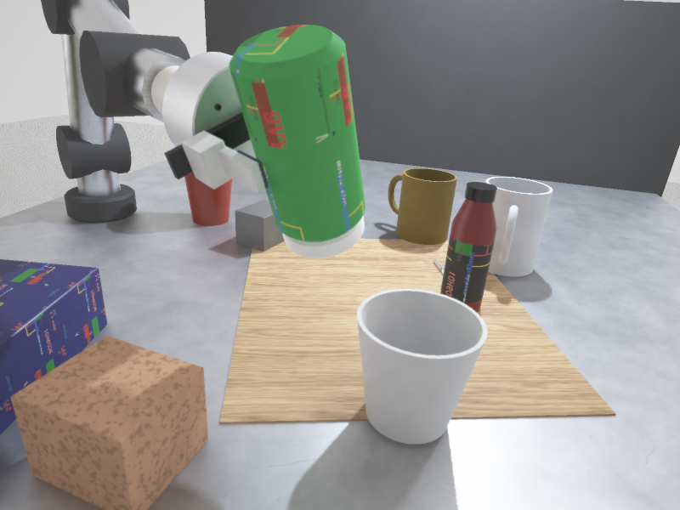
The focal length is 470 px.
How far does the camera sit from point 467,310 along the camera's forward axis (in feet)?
1.15

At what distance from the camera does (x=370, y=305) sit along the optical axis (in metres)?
0.35

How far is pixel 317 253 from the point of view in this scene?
12.79 inches

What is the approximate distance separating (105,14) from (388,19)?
0.72 m

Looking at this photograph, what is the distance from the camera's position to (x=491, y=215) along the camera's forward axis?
473mm

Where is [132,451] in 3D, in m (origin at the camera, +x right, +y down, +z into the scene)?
(-0.112, 0.106, 0.255)

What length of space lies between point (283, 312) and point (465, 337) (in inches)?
8.08

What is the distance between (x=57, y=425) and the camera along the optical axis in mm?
262

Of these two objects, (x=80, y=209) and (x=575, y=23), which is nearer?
(x=80, y=209)

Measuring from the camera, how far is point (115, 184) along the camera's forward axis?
0.70 metres

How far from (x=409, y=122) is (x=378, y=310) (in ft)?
2.77

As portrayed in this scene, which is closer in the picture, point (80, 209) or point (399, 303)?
point (399, 303)

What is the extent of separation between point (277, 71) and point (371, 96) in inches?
36.57

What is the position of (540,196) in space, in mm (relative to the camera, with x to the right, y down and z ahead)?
(238, -69, 563)

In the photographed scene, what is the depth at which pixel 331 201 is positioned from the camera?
29.5 cm

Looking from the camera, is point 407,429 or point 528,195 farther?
point 528,195

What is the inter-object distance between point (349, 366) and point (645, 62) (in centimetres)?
95.6

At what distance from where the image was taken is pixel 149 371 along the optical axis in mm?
297

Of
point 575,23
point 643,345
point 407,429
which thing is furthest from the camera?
point 575,23

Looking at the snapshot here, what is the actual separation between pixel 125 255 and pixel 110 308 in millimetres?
131

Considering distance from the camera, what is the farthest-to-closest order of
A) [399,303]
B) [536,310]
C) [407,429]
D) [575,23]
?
[575,23]
[536,310]
[399,303]
[407,429]

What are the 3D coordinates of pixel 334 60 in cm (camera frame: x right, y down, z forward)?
(-0.3, -10.1, 24.6)

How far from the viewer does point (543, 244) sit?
72.0 cm
